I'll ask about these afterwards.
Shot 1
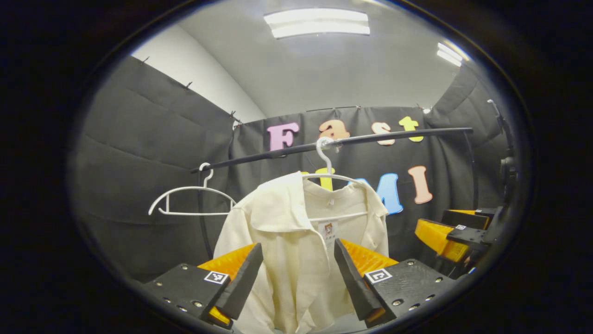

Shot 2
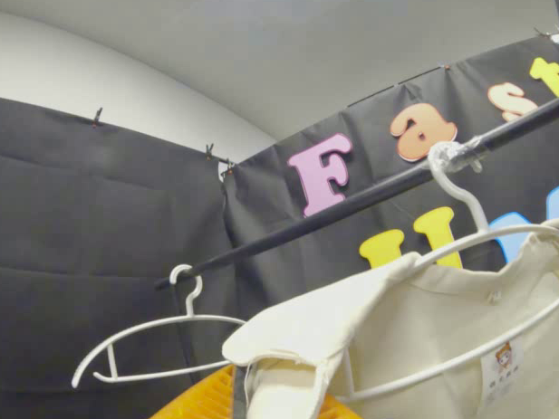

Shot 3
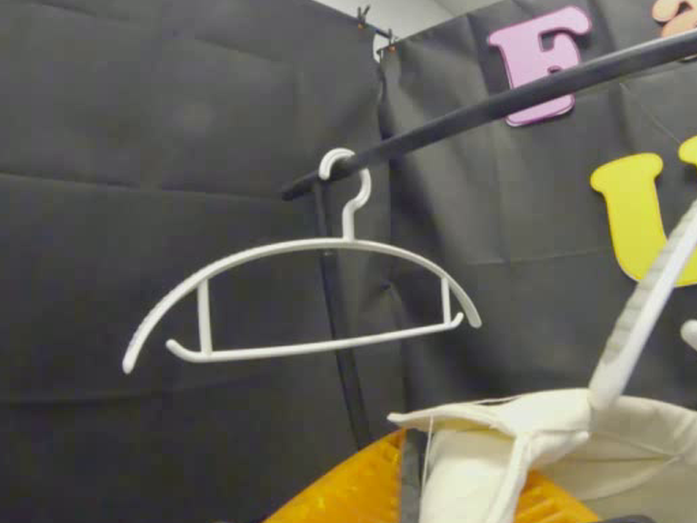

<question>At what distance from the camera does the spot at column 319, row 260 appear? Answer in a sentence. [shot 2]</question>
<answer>Measured from the camera, the spot at column 319, row 260 is 41.0 inches away.</answer>
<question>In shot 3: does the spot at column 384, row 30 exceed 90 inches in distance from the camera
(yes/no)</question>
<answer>No</answer>
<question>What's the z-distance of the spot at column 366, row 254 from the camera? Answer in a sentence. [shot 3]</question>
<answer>From the lens, the spot at column 366, row 254 is about 42.4 inches away.</answer>
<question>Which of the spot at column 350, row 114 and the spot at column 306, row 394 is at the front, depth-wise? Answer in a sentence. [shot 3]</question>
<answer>Out of the spot at column 350, row 114 and the spot at column 306, row 394, closest to the camera is the spot at column 306, row 394.</answer>
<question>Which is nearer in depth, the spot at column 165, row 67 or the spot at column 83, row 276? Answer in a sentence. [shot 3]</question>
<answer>Looking at the spot at column 165, row 67 and the spot at column 83, row 276, the camera sits closer to the spot at column 83, row 276.</answer>
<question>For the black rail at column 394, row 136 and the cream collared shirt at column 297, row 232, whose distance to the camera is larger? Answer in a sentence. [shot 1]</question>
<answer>Comparing the black rail at column 394, row 136 with the cream collared shirt at column 297, row 232, the object at greater depth is the black rail.</answer>
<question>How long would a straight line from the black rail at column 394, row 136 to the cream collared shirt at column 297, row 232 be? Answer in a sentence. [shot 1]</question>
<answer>The black rail at column 394, row 136 and the cream collared shirt at column 297, row 232 are 13.8 inches apart.</answer>
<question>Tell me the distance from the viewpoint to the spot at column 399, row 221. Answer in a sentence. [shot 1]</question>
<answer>In camera coordinates, the spot at column 399, row 221 has a depth of 30.2 inches.</answer>
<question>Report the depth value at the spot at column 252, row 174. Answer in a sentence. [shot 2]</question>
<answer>Measured from the camera, the spot at column 252, row 174 is 57.0 inches away.</answer>
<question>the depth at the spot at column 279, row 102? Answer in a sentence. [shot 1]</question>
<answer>The spot at column 279, row 102 has a depth from the camera of 111.6 inches.</answer>
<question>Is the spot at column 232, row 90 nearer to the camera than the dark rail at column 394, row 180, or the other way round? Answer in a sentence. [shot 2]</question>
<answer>Out of the dark rail at column 394, row 180 and the spot at column 232, row 90, closest to the camera is the dark rail at column 394, row 180.</answer>
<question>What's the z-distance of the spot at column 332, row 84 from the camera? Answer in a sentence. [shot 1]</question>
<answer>The distance between the lens and the spot at column 332, row 84 is 88.9 inches.</answer>
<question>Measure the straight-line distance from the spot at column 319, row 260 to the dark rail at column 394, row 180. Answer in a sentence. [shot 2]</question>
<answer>The Euclidean distance from the spot at column 319, row 260 to the dark rail at column 394, row 180 measures 31.4 inches.</answer>
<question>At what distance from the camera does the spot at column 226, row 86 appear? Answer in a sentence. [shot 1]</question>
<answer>Along the camera's viewing axis, the spot at column 226, row 86 is 73.1 inches out.</answer>
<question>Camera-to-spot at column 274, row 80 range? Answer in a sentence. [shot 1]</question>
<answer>The spot at column 274, row 80 sits 88.3 inches from the camera.</answer>
